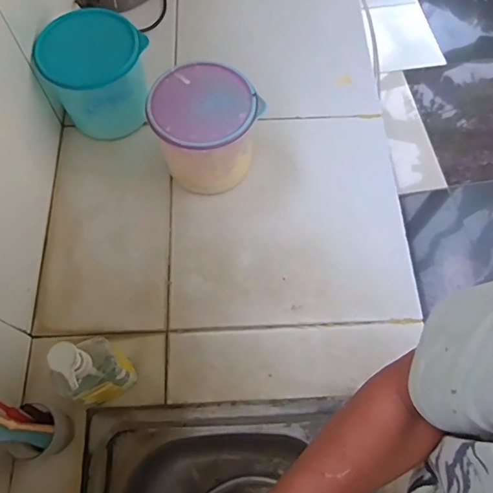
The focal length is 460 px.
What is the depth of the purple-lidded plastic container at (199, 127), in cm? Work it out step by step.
Edge pixels: (206, 61), (206, 194)
Real span ≈ 21.4 cm
Span in the image = 194 − 61 = 133 px
Depth = focal length × real span / span in the image = 460 × 21.4 / 133 = 74.0 cm
